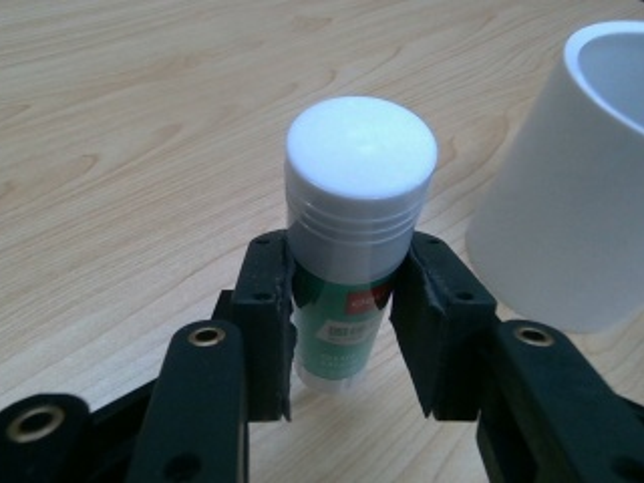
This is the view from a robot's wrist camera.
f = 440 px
Operator: Where in the image do you see the cup, and how far from the camera (in centimeters)?
Robot: [612, 172], 13.9 centimeters
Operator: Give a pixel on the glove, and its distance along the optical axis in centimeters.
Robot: This photo doesn't show any glove.
Operator: Straight-line distance, point [21, 139] to point [282, 107]? Use a full sentence.
Robot: The direct distance between point [21, 139] and point [282, 107] works out to 15.0 centimeters.
Operator: From this vantage point, how far off is the glue stick? Use a full sentence.
Robot: The glue stick appears at a camera distance of 7.8 centimeters.
